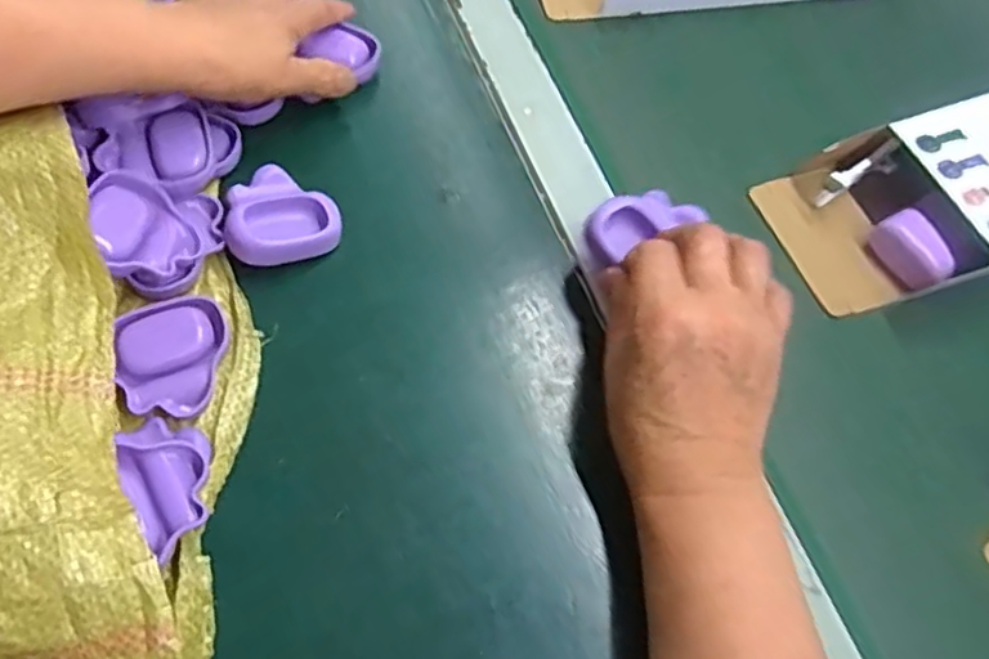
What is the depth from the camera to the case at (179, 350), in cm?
39.9
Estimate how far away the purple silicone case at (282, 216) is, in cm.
43.8
